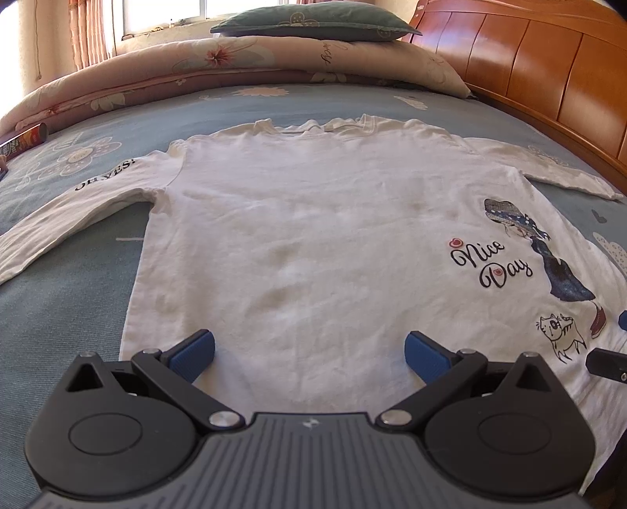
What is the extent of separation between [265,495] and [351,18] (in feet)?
3.759

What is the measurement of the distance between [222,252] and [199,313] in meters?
0.052

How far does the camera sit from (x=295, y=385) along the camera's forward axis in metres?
0.133

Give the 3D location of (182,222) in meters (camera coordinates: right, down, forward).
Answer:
(-0.099, -0.032, 0.210)

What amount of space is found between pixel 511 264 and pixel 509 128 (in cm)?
69.3

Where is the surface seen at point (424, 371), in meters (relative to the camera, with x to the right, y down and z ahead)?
(0.051, 0.048, 0.118)

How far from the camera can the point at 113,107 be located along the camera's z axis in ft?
2.249

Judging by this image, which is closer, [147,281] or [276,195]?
[147,281]

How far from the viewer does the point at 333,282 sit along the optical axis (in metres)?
0.184

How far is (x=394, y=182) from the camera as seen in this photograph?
0.284 meters

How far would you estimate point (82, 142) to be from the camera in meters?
0.443

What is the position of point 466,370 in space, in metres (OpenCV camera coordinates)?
(0.051, 0.035, 0.082)

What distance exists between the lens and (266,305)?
0.168m

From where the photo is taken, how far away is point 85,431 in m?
0.044

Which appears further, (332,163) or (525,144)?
(525,144)

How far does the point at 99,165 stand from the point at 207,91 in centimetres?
53.8

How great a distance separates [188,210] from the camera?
0.737 feet

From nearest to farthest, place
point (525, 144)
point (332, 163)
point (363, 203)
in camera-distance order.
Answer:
point (363, 203), point (332, 163), point (525, 144)

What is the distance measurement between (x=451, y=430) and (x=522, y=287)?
18.3 cm

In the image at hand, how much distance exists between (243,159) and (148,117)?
409mm

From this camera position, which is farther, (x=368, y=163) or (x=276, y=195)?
(x=368, y=163)

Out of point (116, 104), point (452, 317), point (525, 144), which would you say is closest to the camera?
point (452, 317)

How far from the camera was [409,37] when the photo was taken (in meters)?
1.259
